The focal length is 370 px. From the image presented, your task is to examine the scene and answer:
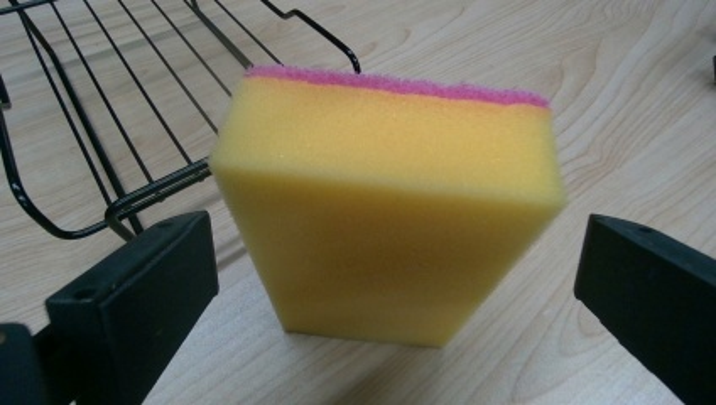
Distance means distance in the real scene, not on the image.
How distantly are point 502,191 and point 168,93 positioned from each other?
235 mm

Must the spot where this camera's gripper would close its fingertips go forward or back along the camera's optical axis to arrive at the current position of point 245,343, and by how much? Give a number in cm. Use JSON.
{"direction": "forward", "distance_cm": 4.1}

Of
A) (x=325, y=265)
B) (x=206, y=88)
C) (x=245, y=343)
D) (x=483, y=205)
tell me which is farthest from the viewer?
(x=206, y=88)

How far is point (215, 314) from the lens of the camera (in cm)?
16.0

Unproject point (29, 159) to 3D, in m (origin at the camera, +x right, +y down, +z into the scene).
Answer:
(-0.184, -0.024, 0.203)

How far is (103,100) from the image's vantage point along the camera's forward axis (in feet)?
0.70

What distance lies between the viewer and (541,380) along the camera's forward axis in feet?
0.49

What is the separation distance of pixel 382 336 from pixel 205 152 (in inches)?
5.62

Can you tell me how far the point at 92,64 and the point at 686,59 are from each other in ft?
1.45

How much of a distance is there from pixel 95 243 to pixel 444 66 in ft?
0.79

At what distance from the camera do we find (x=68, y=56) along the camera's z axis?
255 mm

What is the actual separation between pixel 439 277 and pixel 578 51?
0.908 feet

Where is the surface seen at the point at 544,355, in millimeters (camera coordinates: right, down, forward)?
(80, 65, 156)

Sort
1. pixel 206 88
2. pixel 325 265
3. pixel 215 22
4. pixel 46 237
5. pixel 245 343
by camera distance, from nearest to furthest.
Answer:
pixel 325 265 < pixel 245 343 < pixel 46 237 < pixel 206 88 < pixel 215 22

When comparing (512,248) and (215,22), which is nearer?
(512,248)

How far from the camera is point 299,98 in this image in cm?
7.9

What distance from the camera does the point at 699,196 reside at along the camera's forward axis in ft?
0.68

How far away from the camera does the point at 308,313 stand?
133 mm

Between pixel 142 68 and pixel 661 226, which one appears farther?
pixel 142 68

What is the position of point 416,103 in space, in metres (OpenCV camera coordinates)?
(0.013, -0.022, 0.080)

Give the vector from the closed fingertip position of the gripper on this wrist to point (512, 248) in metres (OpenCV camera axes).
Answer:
(0.025, 0.003, -0.032)

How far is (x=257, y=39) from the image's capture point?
10.68 inches

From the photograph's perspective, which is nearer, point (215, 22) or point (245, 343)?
point (245, 343)

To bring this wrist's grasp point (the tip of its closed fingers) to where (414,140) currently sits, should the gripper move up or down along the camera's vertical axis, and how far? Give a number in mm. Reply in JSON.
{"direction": "up", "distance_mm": 20}

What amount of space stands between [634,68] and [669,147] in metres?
0.08

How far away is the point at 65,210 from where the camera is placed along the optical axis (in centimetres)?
18.6

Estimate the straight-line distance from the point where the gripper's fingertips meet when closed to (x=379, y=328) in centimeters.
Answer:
4.8
